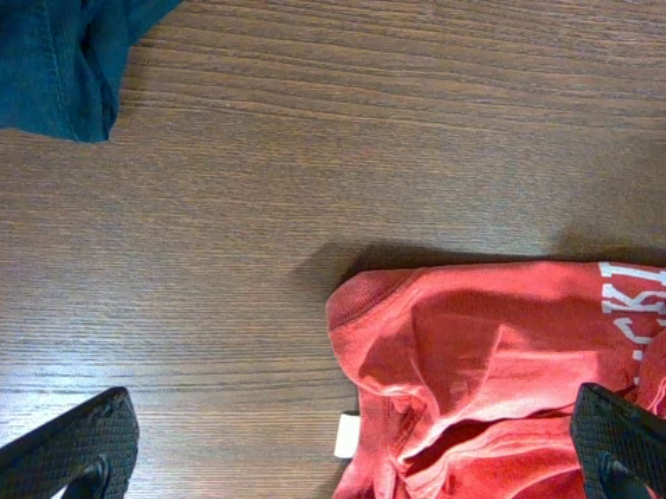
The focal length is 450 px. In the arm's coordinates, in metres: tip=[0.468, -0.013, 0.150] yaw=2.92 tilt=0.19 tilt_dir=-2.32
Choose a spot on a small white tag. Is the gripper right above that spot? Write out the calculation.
Small white tag: pixel (348, 423)
Where the gripper would land: (329, 228)
Gap right in the image ~ 0.011 m
Gap up in the image ~ -0.131 m
Image right, in the arm's axes = (cos(yaw), sin(yaw)) = (cos(2.92), sin(2.92)) = (-0.976, 0.220)
Image up, in the arm's axes = (-sin(yaw), cos(yaw)) = (-0.220, -0.976)
Move = gap right * image right + gap up * image up = 0.011 * (-0.976, 0.220) + (-0.131) * (-0.220, -0.976) = (0.018, 0.130) m
Target = tip + move = (0.468, -0.013) + (0.018, 0.130) = (0.486, 0.117) m
Length of the move = sqrt(0.018**2 + 0.130**2) = 0.131 m
Lined up (within 0.02 m)? 0.131 >= 0.02, so no
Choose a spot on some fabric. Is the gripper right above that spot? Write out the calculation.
Fabric: pixel (472, 344)
Where the gripper would land: (329, 228)
Gap right in the image ~ 0.074 m
Gap up in the image ~ -0.057 m
Image right, in the arm's axes = (cos(yaw), sin(yaw)) = (cos(2.92), sin(2.92)) = (-0.976, 0.220)
Image up, in the arm's axes = (-sin(yaw), cos(yaw)) = (-0.220, -0.976)
Move = gap right * image right + gap up * image up = 0.074 * (-0.976, 0.220) + (-0.057) * (-0.220, -0.976) = (-0.060, 0.072) m
Target = tip + move = (0.468, -0.013) + (-0.060, 0.072) = (0.408, 0.059) m
Length of the move = sqrt((-0.060)**2 + 0.072**2) = 0.094 m
Lined up (within 0.02 m)? 0.094 >= 0.02, so no
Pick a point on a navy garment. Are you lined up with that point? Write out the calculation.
Navy garment: pixel (53, 43)
Where the gripper would land: (329, 228)
Gap right in the image ~ -0.107 m
Gap up in the image ~ 0.085 m
Image right, in the arm's axes = (cos(yaw), sin(yaw)) = (cos(2.92), sin(2.92)) = (-0.976, 0.220)
Image up, in the arm's axes = (-sin(yaw), cos(yaw)) = (-0.220, -0.976)
Move = gap right * image right + gap up * image up = -0.107 * (-0.976, 0.220) + 0.085 * (-0.220, -0.976) = (0.086, -0.107) m
Target = tip + move = (0.468, -0.013) + (0.086, -0.107) = (0.554, -0.120) m
Length of the move = sqrt(0.086**2 + (-0.107)**2) = 0.137 m
Lined up (within 0.02 m)? 0.137 >= 0.02, so no
